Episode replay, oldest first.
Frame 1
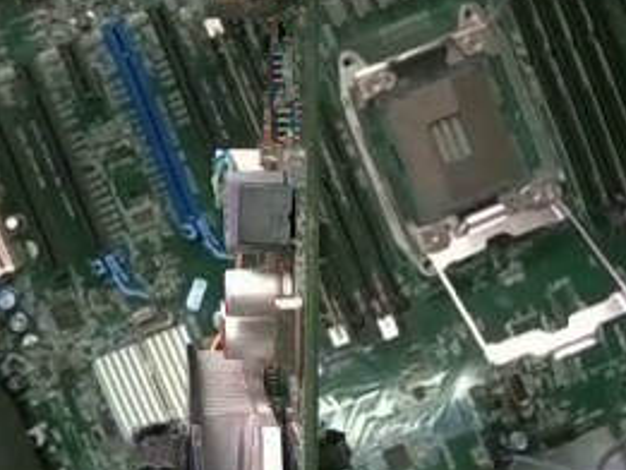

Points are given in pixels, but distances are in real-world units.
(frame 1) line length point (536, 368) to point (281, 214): 0.32 m
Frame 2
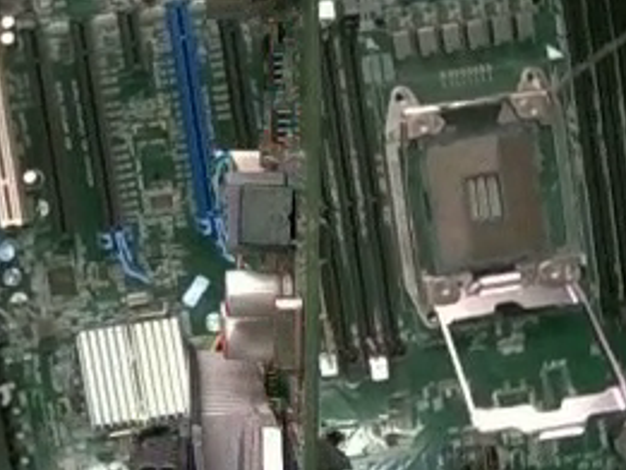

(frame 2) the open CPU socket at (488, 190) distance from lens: 0.41 m
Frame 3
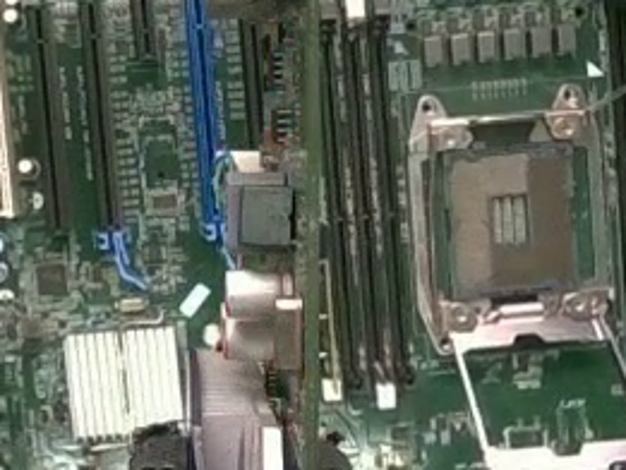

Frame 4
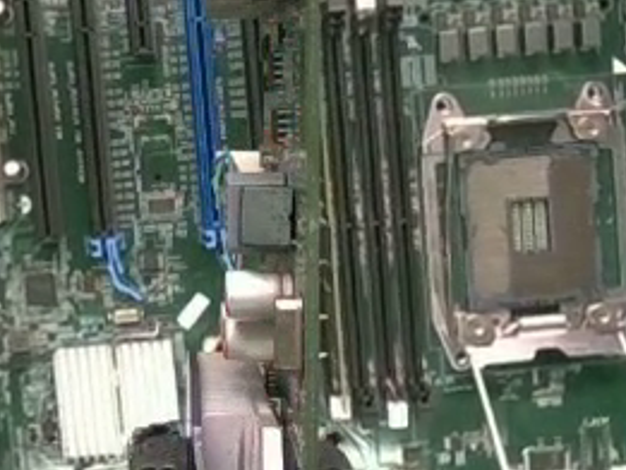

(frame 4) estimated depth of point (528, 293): 0.36 m
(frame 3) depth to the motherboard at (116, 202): 0.36 m
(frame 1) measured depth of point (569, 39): 0.42 m
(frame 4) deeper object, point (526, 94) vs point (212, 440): point (526, 94)
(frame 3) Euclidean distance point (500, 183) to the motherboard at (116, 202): 0.15 m
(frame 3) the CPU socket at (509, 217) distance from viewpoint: 0.38 m
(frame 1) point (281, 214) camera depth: 0.13 m
